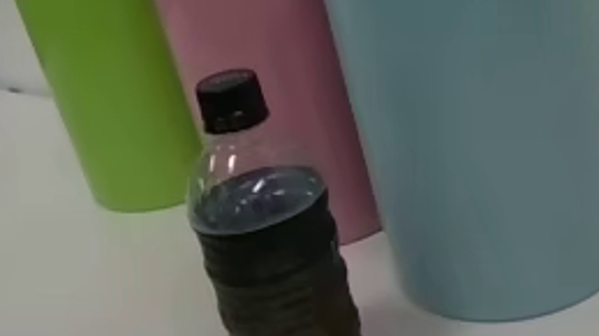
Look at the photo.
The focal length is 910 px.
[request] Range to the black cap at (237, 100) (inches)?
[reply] Somewhere near 16.4 inches.
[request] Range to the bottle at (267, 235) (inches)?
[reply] Somewhere near 16.7 inches.
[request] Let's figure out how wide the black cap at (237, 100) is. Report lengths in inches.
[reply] I'd estimate 1.2 inches.
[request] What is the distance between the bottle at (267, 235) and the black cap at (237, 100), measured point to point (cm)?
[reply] I'd say 6.4 centimeters.
